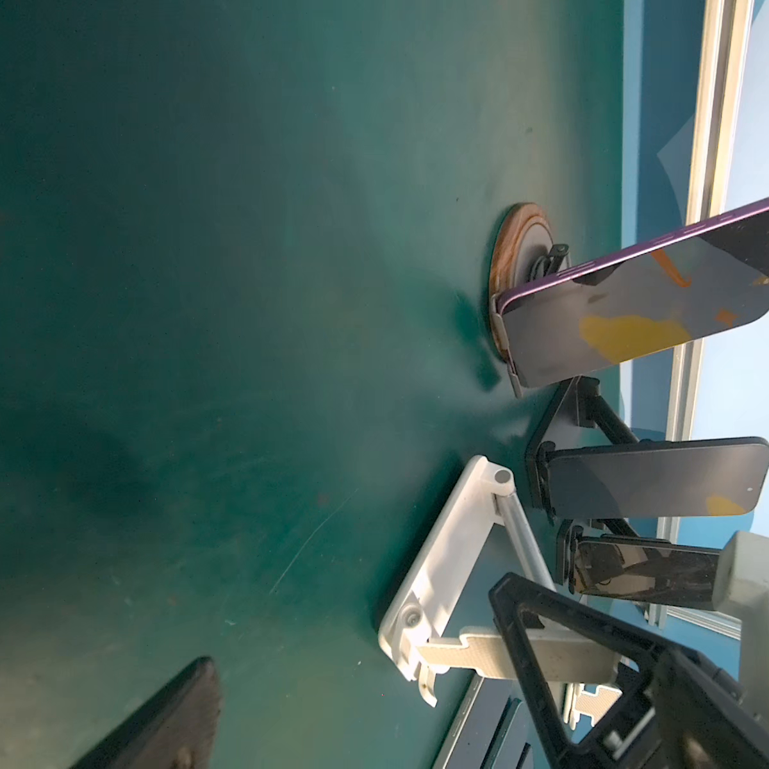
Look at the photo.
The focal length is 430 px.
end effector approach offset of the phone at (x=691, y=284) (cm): 15
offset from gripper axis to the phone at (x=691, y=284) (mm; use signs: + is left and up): (-124, 44)
